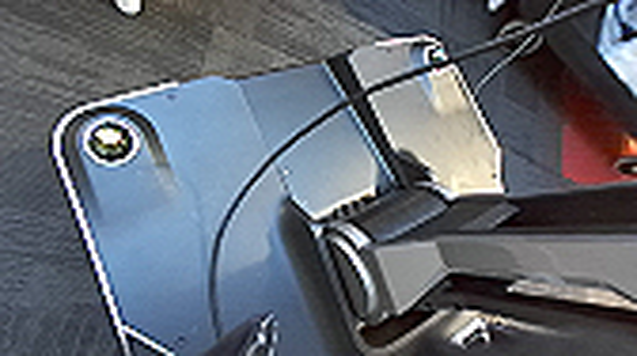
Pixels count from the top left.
(1) checking depth order, pixel [20, 62] or pixel [225, 66] nearer the camera?
Solution: Pixel [20, 62] is closest.
(2) checking depth order, pixel [81, 85] or pixel [183, 47] nearer the camera?
Solution: Pixel [81, 85] is closest.
(3) How much distance separates the camera from pixel [89, 58] (cm)?
Solution: Around 63.1 centimetres.
(4) Please tell me the depth of pixel [187, 70] as seen from the camera. Use cm.
Solution: Maybe 70.9 centimetres.
(5) Now find how far pixel [145, 77] is from pixel [81, 85]. Use cm.
Solution: Around 11.1 centimetres, point to point.
(6) Is the gap between the camera and pixel [145, 77] smaller than 50 centimetres? Reply YES or NO.
Solution: NO
(7) How much is the distance from pixel [187, 70] to pixel [20, 62] (cm)?
Solution: Roughly 27.6 centimetres.
